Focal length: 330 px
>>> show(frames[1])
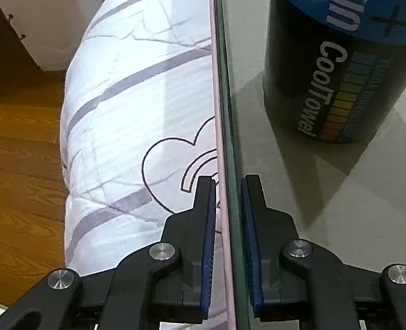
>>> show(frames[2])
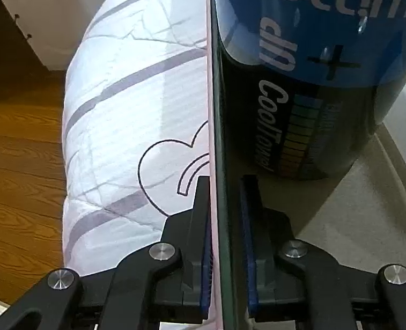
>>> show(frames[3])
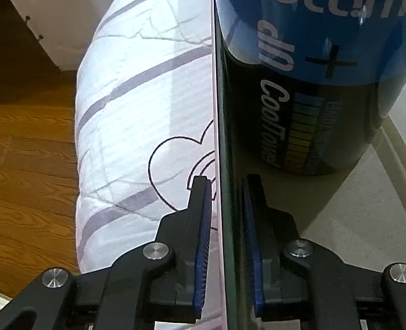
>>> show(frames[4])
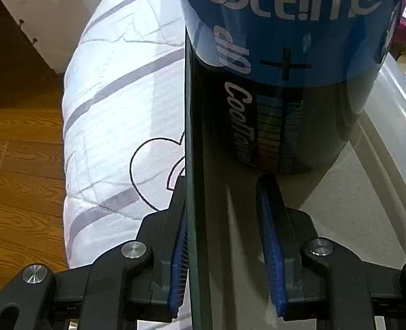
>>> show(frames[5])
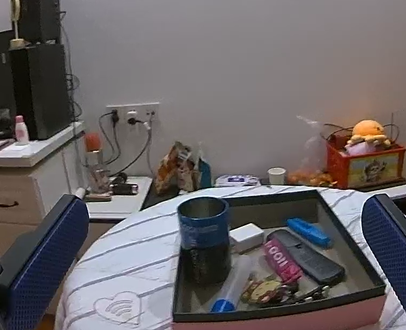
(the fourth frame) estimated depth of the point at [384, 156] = 137 mm
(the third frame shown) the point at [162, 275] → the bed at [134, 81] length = 121 mm
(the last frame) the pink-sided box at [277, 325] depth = 316 mm
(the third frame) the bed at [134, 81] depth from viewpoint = 173 mm
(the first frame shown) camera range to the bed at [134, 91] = 168 mm
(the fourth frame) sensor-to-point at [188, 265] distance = 87 mm
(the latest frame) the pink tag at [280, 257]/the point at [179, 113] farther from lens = The point at [179, 113]
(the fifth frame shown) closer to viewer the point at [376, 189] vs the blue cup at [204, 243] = The blue cup at [204, 243]
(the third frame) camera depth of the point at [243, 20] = 72 mm
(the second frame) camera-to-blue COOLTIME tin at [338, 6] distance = 52 mm
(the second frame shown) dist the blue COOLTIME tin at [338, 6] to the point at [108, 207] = 123 mm
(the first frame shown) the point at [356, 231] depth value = 130 mm
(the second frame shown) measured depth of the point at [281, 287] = 74 mm
